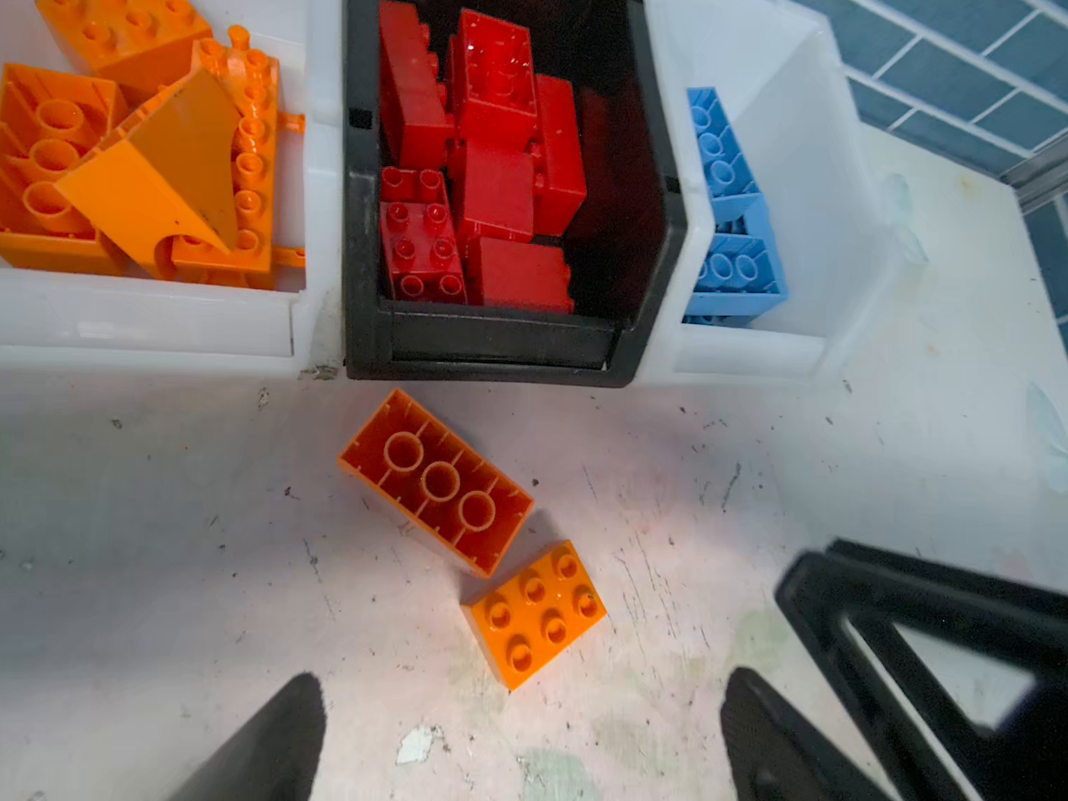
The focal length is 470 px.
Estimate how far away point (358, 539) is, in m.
0.183
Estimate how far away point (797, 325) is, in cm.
25.0
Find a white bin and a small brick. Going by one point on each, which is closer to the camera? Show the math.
White bin: pixel (106, 318), depth ≈ 14.0 cm
Small brick: pixel (534, 613), depth ≈ 17.9 cm
Depths: 14.0 < 17.9
Closer to the camera: white bin
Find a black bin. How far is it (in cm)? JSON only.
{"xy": [498, 341], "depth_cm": 18.3}
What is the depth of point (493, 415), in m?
0.214
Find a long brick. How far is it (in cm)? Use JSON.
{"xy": [436, 482], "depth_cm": 17.0}
